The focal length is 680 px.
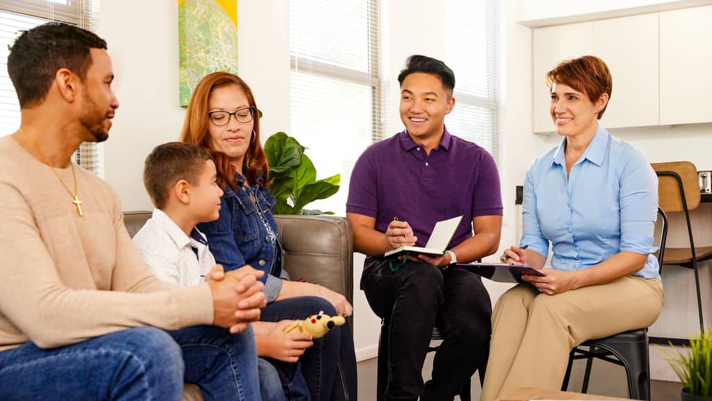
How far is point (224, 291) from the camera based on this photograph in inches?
51.3

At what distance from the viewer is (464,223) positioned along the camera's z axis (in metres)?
2.47

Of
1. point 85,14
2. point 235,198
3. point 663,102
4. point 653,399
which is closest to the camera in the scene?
point 235,198

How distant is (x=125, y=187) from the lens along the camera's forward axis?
252 cm

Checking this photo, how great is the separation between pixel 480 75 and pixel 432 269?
11.2ft

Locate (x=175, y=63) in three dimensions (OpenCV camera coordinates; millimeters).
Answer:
(-724, -551, 2734)

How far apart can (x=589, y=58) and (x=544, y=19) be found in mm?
3220

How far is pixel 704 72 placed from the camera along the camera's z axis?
16.1 feet

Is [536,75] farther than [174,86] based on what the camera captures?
Yes

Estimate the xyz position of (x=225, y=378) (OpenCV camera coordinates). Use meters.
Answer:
(-0.28, 0.38, 1.45)

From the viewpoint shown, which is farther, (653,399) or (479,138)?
(479,138)

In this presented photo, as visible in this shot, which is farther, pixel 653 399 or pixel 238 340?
pixel 653 399

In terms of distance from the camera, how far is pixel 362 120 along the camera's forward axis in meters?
4.04

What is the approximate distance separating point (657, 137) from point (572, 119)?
3.41 m

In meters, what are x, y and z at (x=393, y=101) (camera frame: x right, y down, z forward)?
(0.23, -0.61, 4.17)

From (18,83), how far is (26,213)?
10.6 inches

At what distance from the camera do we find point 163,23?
2.68 m

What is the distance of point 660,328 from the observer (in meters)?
3.55

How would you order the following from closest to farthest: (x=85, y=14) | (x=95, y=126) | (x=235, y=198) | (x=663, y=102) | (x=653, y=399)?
(x=95, y=126), (x=235, y=198), (x=85, y=14), (x=653, y=399), (x=663, y=102)

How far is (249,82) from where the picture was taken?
10.3 ft

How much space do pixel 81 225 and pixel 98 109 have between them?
0.78 feet

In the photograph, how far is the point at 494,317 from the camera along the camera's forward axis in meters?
2.13

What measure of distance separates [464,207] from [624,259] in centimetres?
59
